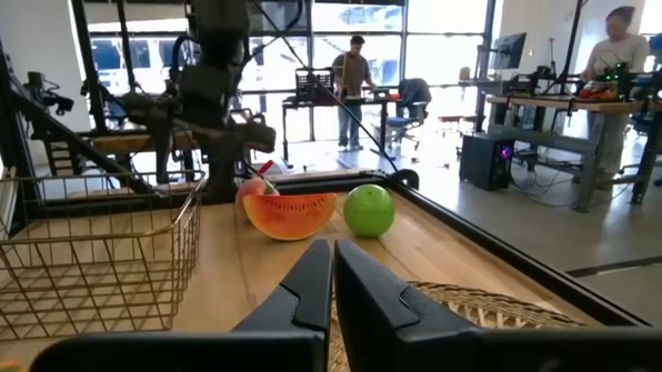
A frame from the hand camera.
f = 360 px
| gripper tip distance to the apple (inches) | 18 |
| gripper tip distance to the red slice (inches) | 18 |
